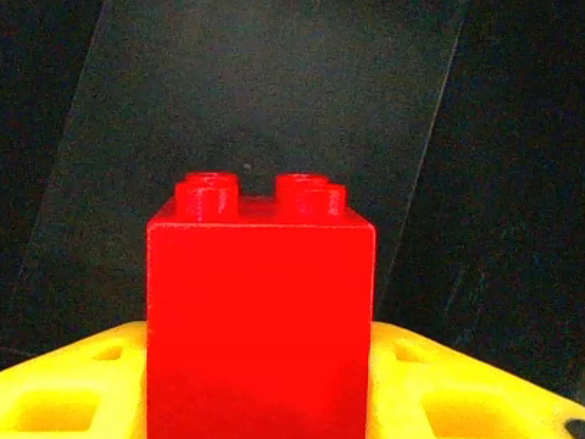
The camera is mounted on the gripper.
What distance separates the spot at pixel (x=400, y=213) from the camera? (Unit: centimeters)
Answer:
16.3 centimeters.
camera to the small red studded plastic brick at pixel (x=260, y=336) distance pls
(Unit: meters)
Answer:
0.074 meters.
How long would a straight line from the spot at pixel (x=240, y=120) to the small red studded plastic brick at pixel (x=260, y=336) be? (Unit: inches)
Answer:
3.5 inches.
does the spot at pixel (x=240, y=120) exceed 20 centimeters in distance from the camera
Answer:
No.
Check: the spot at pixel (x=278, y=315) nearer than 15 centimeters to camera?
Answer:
Yes.
